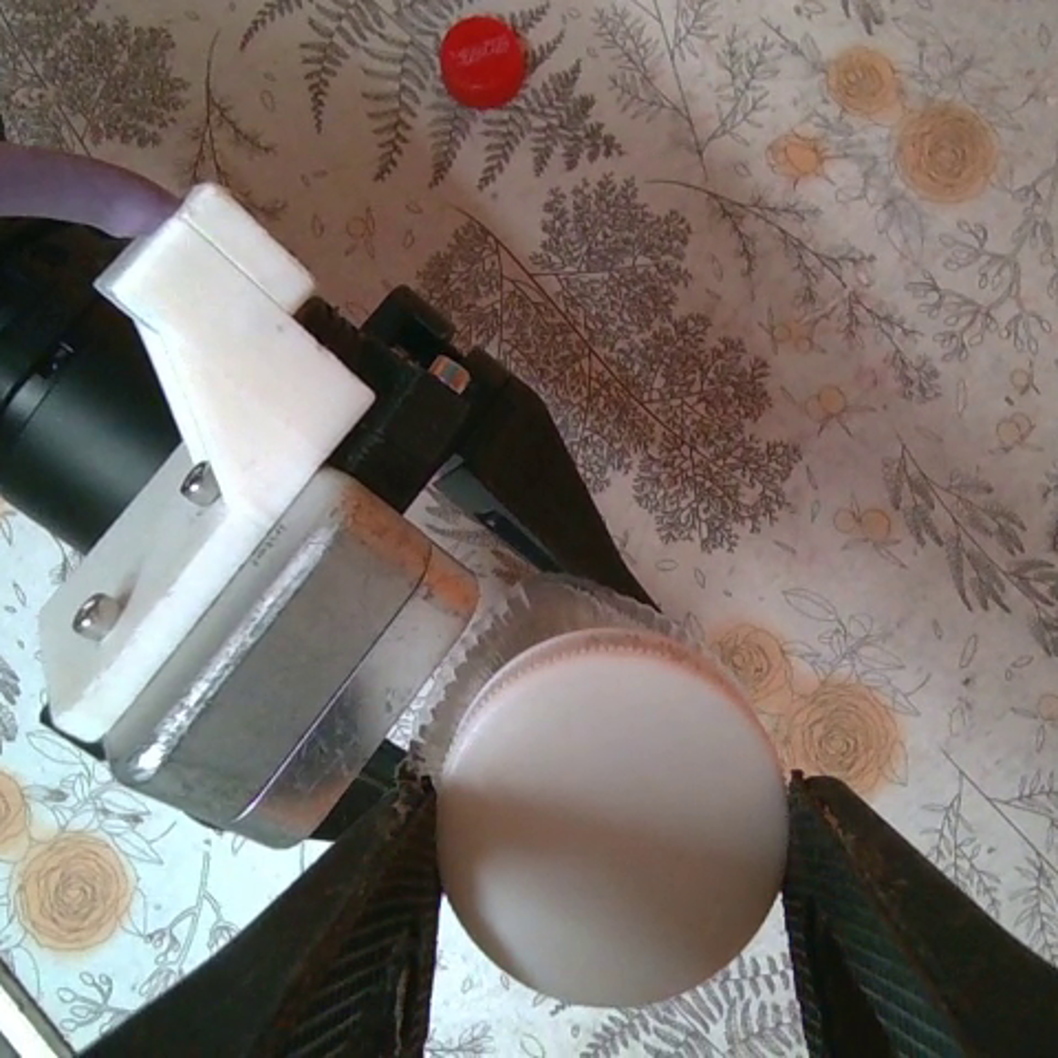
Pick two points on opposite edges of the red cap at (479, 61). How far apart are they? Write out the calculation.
Actual size ≈ 3.1 cm
Edges: (439, 61), (527, 61)
Size in pixels = 527 - 439 = 88 px
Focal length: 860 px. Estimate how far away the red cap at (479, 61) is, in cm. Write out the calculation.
Depth = focal length × actual size / size in pixels = 860 × 3.1 / 88 = 30.3 cm
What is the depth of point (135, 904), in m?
0.288
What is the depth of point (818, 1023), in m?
0.081
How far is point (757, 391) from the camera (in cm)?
30.8
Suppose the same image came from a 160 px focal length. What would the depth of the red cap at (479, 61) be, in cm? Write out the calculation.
Depth = focal length × actual size / size in pixels = 160 × 3.1 / 88 = 5.6 cm
